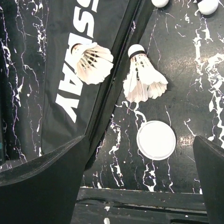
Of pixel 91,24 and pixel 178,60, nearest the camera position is pixel 178,60.
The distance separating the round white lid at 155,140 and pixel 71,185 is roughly 23.1 cm.
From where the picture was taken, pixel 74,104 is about 39.0 cm away.
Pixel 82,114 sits 38.1 cm from the camera.
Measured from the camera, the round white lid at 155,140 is 32.9 cm away.
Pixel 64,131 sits 40.3 cm from the camera.
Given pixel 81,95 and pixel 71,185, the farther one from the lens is pixel 81,95.
